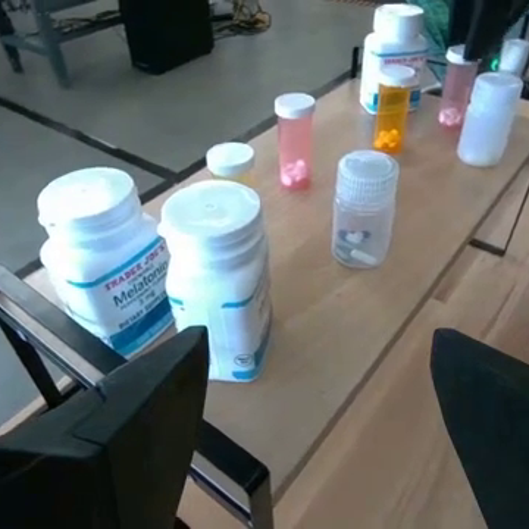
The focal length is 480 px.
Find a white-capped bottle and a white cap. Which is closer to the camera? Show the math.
White-capped bottle: pixel (105, 256), depth: about 19.6 cm
White cap: pixel (294, 105), depth: about 31.3 cm
Depths: 19.6 < 31.3
Answer: white-capped bottle
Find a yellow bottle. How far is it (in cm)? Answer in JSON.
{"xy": [396, 75], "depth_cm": 35.1}
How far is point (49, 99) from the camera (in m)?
3.002
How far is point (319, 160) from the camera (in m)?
0.376
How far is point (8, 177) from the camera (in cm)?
230.9
